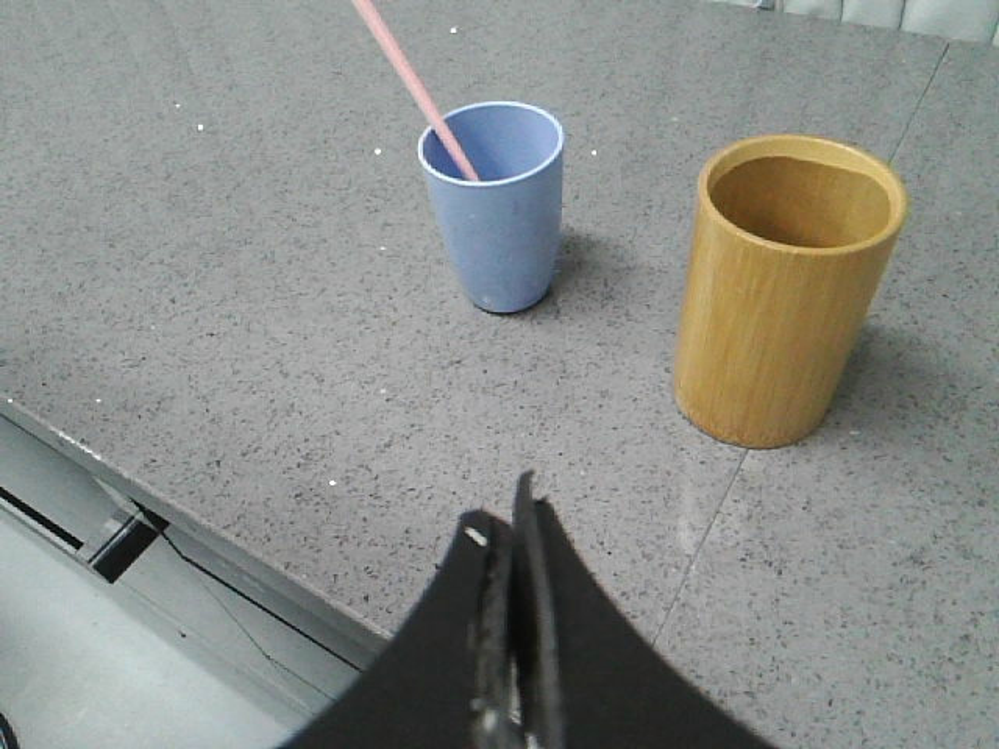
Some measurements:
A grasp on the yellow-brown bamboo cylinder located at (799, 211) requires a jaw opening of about 7.8 cm.
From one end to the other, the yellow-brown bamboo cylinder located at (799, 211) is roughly 14.8 cm.
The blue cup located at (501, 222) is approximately 6.9 cm in width.
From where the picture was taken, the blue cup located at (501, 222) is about 40.4 cm away.
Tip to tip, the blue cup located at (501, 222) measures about 12.0 cm.
